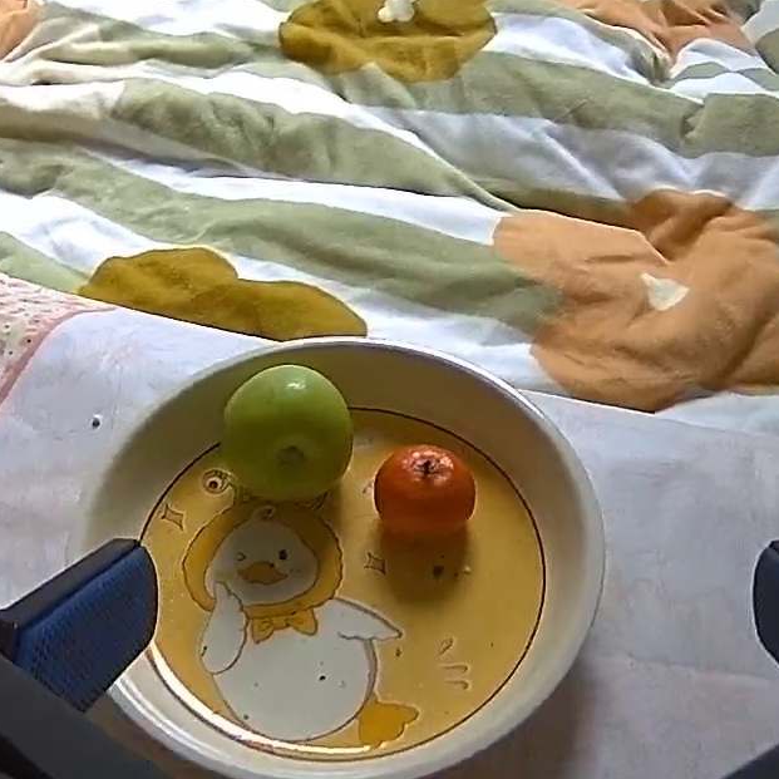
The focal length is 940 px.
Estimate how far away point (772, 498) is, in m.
0.392
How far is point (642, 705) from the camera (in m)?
0.325
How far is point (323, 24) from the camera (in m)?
1.019
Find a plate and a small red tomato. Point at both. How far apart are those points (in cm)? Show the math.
Plate: at (374, 662), depth ≈ 33.1 cm
Small red tomato: at (423, 487), depth ≈ 35.4 cm
Difference in the image plane ≈ 6.6 cm
Depth difference = 35.4 - 33.1 = 2.3 cm
Straight-line distance = √(difference in the image plane² + depth difference²) = √(6.6² + 2.3²) = 7.0 cm
